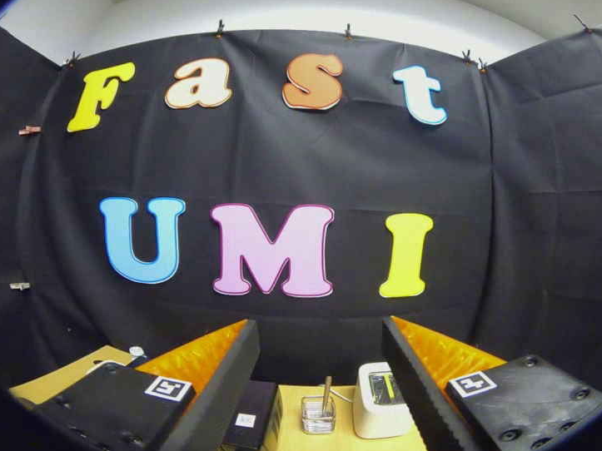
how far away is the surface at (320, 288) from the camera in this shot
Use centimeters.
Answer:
83.8
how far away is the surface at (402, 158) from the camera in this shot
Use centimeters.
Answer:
83.6
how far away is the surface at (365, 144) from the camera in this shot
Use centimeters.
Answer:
82.6
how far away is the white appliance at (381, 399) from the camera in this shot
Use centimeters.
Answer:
41.5
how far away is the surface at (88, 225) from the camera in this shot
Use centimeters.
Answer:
78.1
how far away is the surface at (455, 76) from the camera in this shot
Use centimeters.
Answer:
83.7
